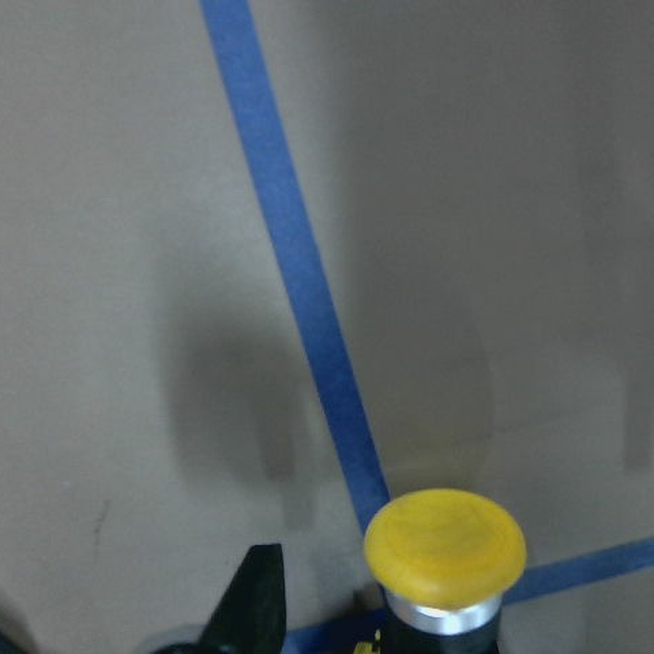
* **claw tip to the yellow button near (443, 548) distance:** 1.7 centimetres
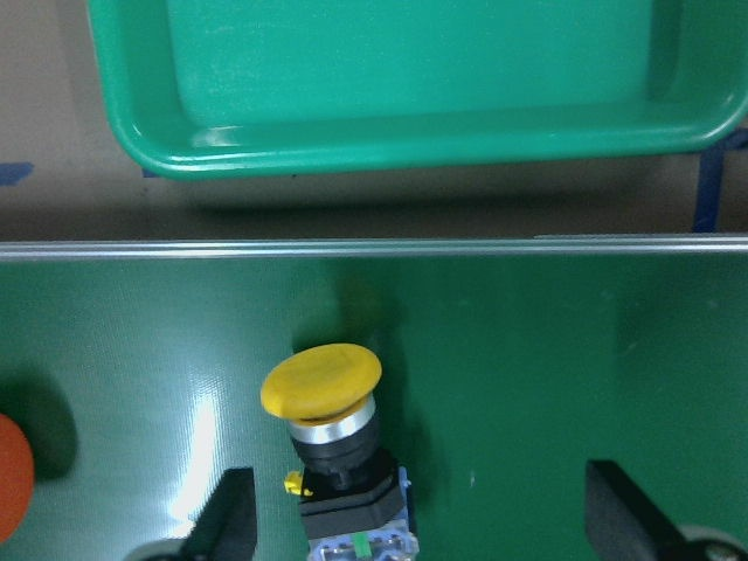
* **claw tip to the yellow button near (323, 380) distance:** 4.0 centimetres
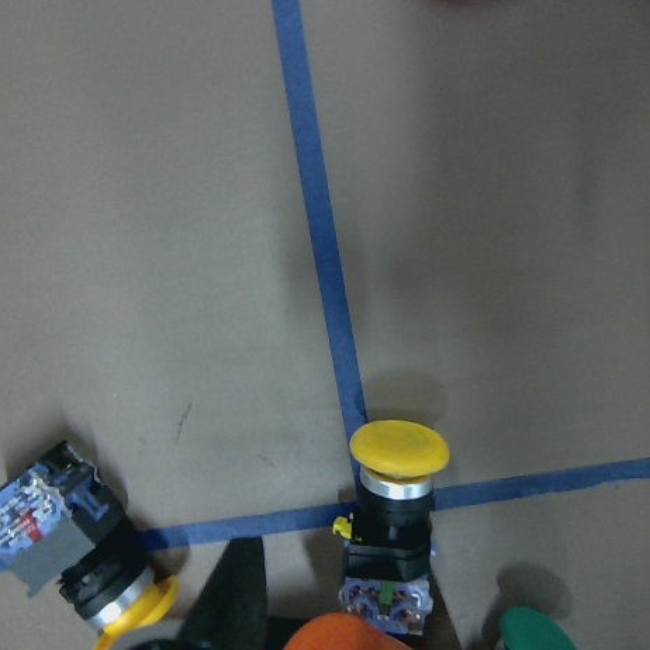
* **claw tip to the yellow button near (401, 449) distance:** 8.8 centimetres
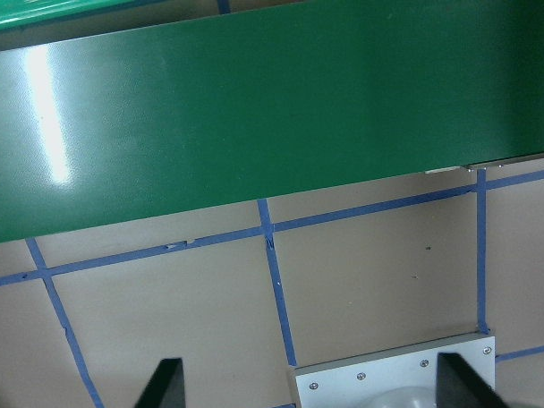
* **claw tip to the white base plate near (393, 369) distance:** 40.0 centimetres
